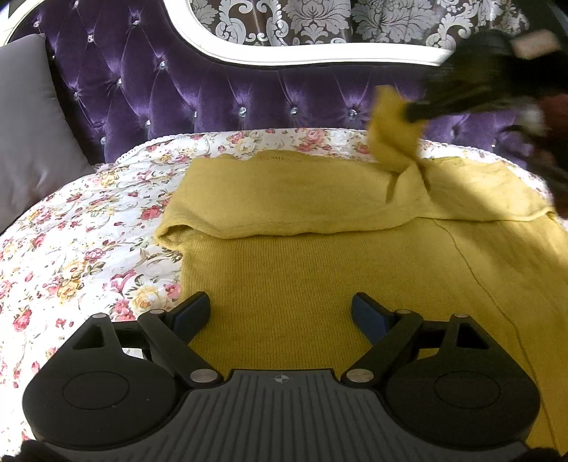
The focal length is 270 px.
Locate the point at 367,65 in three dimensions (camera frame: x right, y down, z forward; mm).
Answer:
(144, -284, 356)

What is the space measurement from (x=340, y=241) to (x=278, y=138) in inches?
9.05

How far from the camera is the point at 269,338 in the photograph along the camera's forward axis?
127 millimetres

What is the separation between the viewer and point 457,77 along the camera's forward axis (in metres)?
0.106

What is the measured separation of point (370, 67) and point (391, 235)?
1.081 ft

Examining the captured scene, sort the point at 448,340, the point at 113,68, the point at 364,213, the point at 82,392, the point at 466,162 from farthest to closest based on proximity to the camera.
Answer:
the point at 113,68 > the point at 466,162 > the point at 364,213 > the point at 448,340 > the point at 82,392

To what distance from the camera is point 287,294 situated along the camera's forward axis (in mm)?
151

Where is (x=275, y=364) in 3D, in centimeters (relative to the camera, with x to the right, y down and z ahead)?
(-0.3, 6.1, 11.6)

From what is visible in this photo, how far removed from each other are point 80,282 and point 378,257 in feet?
0.745

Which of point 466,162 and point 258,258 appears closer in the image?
point 258,258

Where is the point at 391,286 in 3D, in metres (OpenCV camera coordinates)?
(0.068, 0.031, 0.152)

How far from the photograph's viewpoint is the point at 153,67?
1.249ft

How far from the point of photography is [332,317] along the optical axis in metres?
0.137

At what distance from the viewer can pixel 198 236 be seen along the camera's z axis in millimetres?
196

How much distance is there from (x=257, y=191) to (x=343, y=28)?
1.212 feet

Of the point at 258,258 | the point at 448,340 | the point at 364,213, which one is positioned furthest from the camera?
the point at 364,213

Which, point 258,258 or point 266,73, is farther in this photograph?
point 266,73

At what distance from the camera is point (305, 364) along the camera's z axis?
11.5 centimetres

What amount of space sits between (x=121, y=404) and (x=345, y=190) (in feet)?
0.763

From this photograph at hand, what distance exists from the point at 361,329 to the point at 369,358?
0.060 metres

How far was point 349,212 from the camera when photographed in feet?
0.696

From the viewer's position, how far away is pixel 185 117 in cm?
43.2
